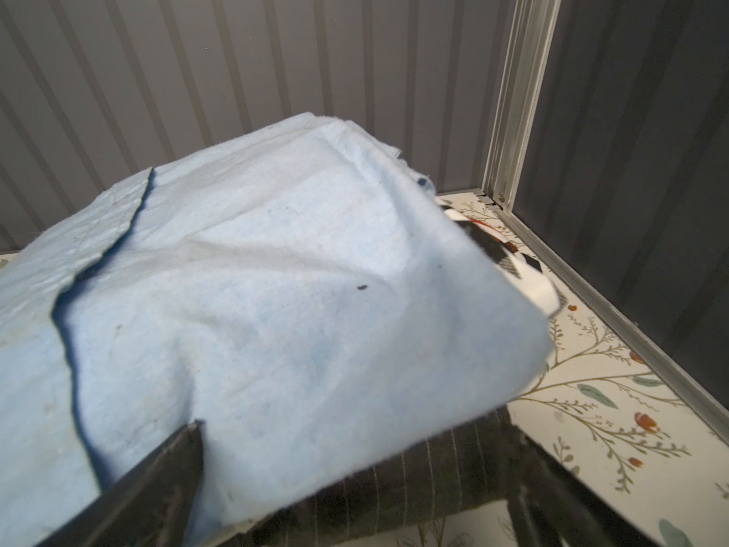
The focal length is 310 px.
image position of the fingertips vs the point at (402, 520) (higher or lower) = higher
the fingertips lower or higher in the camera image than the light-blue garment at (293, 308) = lower
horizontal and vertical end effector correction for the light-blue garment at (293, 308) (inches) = left 0.8; up 1.3
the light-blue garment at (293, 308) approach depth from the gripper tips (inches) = 0.9
